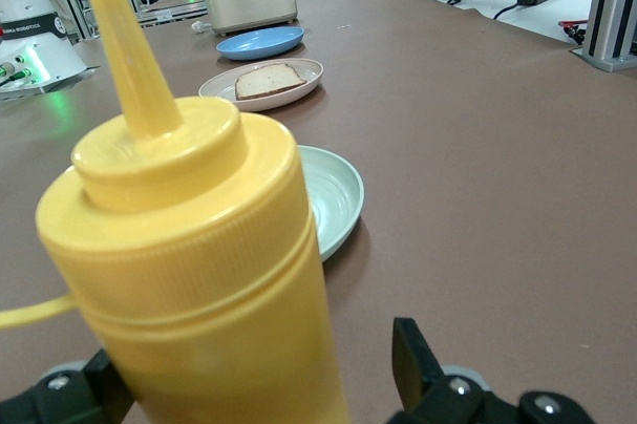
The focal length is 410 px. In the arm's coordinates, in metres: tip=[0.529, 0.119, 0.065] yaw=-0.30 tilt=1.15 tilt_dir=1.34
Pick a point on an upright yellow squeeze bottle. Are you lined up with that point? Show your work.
Upright yellow squeeze bottle: pixel (191, 261)
Where the gripper would land if it went straight down: (307, 423)
Error right in the picture: about 0.003 m
Error up in the picture: about -0.054 m, after correcting for the viewing angle (in raw pixels, the point is above the landing spot)
Picture right, in the arm's axes = (cos(yaw), sin(yaw)) = (cos(-0.30), sin(-0.30)) = (0.955, -0.296)
Picture up, in the arm's axes = (-sin(yaw), cos(yaw)) = (0.296, 0.955)
Move = error right * picture right + error up * picture up = 0.003 * (0.955, -0.296) + (-0.054) * (0.296, 0.955) = (-0.013, -0.052) m
Target = tip + move = (0.529, 0.119) + (-0.013, -0.052) = (0.516, 0.067) m
Length of the move = sqrt((-0.013)^2 + (-0.052)^2) = 0.054 m
Lined up (within 0.02 m)? 0.054 >= 0.02, so no
